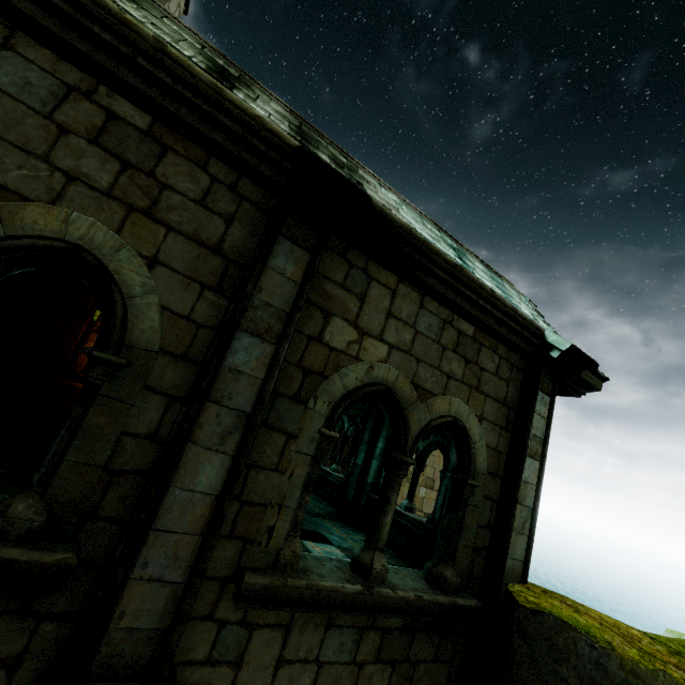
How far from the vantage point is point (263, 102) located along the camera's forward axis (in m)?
4.15

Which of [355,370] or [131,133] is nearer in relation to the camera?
[131,133]

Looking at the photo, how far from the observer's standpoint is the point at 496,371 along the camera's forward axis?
4457 mm

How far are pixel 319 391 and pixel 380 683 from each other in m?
2.88

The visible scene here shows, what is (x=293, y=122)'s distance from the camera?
440cm

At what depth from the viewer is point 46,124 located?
2.30m

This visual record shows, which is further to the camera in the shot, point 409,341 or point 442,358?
point 442,358

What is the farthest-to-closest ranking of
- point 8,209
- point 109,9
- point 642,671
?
point 642,671
point 109,9
point 8,209

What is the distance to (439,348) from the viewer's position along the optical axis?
13.0 ft

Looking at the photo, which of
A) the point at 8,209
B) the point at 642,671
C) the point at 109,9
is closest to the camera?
the point at 8,209

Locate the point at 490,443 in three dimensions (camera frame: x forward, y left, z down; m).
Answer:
(4.30, -1.86, 1.27)

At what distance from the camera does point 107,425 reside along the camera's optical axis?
235 cm

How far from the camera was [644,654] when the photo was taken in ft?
10.2

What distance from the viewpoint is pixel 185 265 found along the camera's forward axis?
2678mm

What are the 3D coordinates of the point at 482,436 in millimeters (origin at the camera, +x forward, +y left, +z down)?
(4215, -1719, 1152)

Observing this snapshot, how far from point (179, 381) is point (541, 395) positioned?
14.5 ft

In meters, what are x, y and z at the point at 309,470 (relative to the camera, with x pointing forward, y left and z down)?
(3.10, 0.30, 1.16)

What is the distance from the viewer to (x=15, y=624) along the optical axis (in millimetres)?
2062

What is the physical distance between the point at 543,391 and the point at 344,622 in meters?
3.64

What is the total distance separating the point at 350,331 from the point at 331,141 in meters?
3.33

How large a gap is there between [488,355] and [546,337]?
35.2 inches

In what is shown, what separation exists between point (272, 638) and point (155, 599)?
3.59 feet
